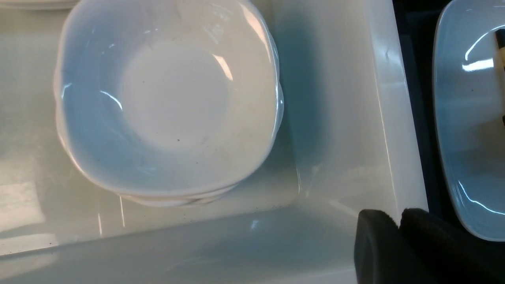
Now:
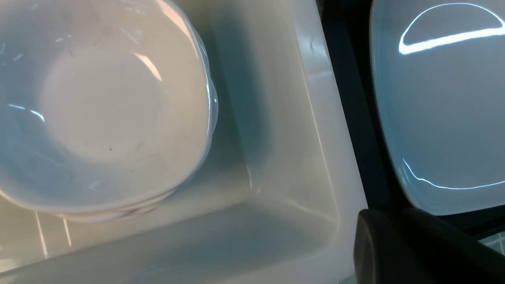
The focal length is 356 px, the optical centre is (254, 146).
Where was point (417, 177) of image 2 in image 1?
[470, 199]
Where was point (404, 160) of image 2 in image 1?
[458, 179]
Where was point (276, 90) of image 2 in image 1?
[342, 97]
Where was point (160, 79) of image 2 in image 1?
[231, 78]
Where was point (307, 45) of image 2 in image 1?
[383, 54]
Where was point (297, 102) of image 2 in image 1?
[365, 110]
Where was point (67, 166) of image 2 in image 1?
[139, 152]
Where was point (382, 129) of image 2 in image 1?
[439, 146]
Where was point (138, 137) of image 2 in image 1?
[205, 131]
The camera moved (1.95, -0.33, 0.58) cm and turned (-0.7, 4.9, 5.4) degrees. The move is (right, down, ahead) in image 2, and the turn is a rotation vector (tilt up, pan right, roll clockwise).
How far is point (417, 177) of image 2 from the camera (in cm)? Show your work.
In image 1: (470, 199)
Lens distortion: small
With the camera's turn undone = (470, 199) rotated by (0.7, -4.9, -5.4) degrees = (434, 174)
Disparity in x = 434 - 417 = 17 px
Pixels from centre = 434 - 254 = 180 px
Depth = (focal length * move right - pixels from centre * move ahead) / disparity = (356 * 1.95 - 180 * 0.58) / 17 = (694.2 - 104.4) / 17 = 589.8 / 17 = 34.7 cm
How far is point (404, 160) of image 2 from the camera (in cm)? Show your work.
In image 1: (458, 179)
Lens distortion: small
With the camera's turn undone = (458, 179) rotated by (0.7, -4.9, -5.4) degrees = (421, 156)
Disparity in x = 421 - 404 = 17 px
Pixels from centre = 421 - 254 = 167 px
Depth = (focal length * move right - pixels from centre * move ahead) / disparity = (356 * 1.95 - 167 * 0.58) / 17 = (694.2 - 96.86) / 17 = 597.34 / 17 = 35.1 cm
